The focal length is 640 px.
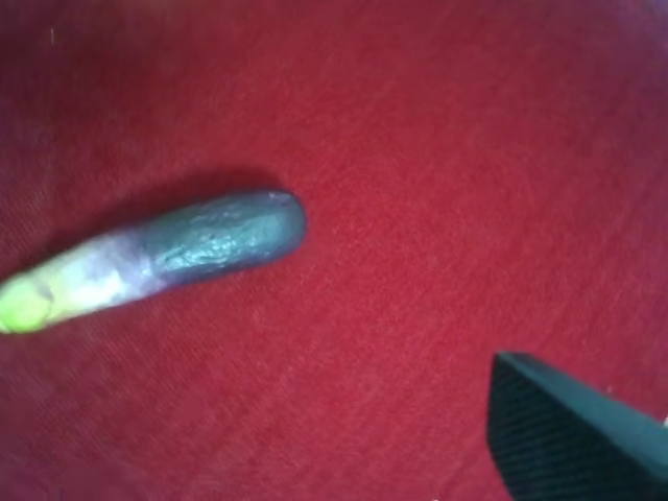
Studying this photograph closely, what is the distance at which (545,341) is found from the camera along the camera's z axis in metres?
0.38

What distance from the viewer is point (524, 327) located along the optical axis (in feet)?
1.21

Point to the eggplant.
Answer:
(167, 255)

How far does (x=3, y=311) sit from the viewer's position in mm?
268
